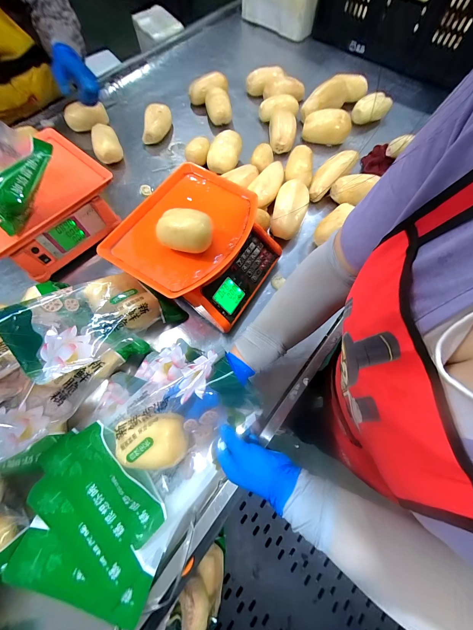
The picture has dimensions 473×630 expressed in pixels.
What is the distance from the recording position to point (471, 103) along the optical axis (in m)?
0.174

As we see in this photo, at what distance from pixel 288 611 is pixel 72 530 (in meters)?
0.500

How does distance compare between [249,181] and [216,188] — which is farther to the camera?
[249,181]

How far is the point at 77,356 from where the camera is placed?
39.8 cm

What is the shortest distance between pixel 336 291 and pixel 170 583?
1.596 ft

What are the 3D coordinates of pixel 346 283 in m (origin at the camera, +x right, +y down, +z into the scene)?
(0.148, -0.042, 0.333)

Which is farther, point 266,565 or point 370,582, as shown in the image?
point 266,565

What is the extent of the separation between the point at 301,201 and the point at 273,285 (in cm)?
23.5

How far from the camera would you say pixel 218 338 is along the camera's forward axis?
526 millimetres

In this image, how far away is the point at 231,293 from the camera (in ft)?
1.683

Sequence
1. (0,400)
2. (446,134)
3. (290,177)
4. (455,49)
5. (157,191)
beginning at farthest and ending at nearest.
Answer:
1. (455,49)
2. (290,177)
3. (157,191)
4. (0,400)
5. (446,134)

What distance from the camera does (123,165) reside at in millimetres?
723

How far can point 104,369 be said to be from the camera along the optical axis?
445mm

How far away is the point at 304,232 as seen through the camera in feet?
2.074

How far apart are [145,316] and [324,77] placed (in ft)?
3.863

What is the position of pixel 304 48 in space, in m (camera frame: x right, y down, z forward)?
(0.296, -1.156, 1.073)

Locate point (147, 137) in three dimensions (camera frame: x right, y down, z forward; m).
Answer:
(-0.264, -0.528, 0.737)

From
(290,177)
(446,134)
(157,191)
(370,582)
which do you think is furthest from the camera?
(290,177)

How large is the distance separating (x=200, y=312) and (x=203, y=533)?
38.0cm

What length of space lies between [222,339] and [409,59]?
1.205 metres

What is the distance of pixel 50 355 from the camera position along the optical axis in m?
0.380

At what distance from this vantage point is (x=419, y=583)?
23.8 centimetres

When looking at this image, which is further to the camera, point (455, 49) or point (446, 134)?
point (455, 49)
